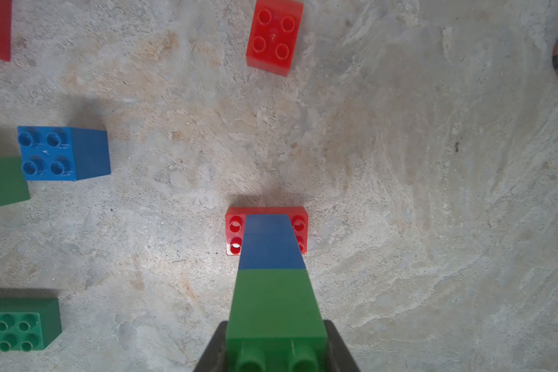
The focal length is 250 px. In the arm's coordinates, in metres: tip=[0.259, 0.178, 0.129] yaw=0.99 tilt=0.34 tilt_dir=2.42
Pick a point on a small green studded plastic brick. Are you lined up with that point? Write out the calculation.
Small green studded plastic brick: pixel (276, 308)
Spot straight below the gripper: (278, 328)
Gap right in the image ~ -0.001 m
Gap up in the image ~ 0.012 m
Image right, in the arm's axes = (cos(yaw), sin(yaw)) = (cos(0.99), sin(0.99)) = (0.549, 0.836)
Image up, in the arm's axes = (-sin(yaw), cos(yaw)) = (-0.836, 0.549)
Move = gap right * image right + gap up * image up = -0.001 * (0.549, 0.836) + 0.012 * (-0.836, 0.549) = (-0.011, 0.006) m
Target = tip + move = (0.259, 0.178) + (-0.011, 0.006) = (0.248, 0.184) m
Length of the move = sqrt((-0.011)**2 + 0.006**2) = 0.013 m
Lined up (within 0.02 m)? 0.013 < 0.02, so yes
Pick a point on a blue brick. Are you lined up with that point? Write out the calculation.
Blue brick: pixel (270, 247)
Spot straight below the gripper: (278, 328)
Gap right in the image ~ -0.002 m
Gap up in the image ~ 0.016 m
Image right, in the arm's axes = (cos(yaw), sin(yaw)) = (cos(0.99), sin(0.99)) = (0.549, 0.836)
Image up, in the arm's axes = (-sin(yaw), cos(yaw)) = (-0.836, 0.549)
Move = gap right * image right + gap up * image up = -0.002 * (0.549, 0.836) + 0.016 * (-0.836, 0.549) = (-0.014, 0.007) m
Target = tip + move = (0.259, 0.178) + (-0.014, 0.007) = (0.245, 0.185) m
Length of the move = sqrt((-0.014)**2 + 0.007**2) = 0.016 m
Lined up (within 0.02 m)? 0.016 < 0.02, so yes
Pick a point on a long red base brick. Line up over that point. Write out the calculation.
Long red base brick: pixel (234, 231)
Spot straight below the gripper: (278, 328)
Gap right in the image ~ -0.029 m
Gap up in the image ~ 0.005 m
Image right, in the arm's axes = (cos(yaw), sin(yaw)) = (cos(0.99), sin(0.99)) = (0.549, 0.836)
Image up, in the arm's axes = (-sin(yaw), cos(yaw)) = (-0.836, 0.549)
Move = gap right * image right + gap up * image up = -0.029 * (0.549, 0.836) + 0.005 * (-0.836, 0.549) = (-0.020, -0.021) m
Target = tip + move = (0.259, 0.178) + (-0.020, -0.021) = (0.239, 0.157) m
Length of the move = sqrt((-0.020)**2 + (-0.021)**2) = 0.029 m
Lined up to begin with (within 0.02 m)? 0.029 >= 0.02, so no
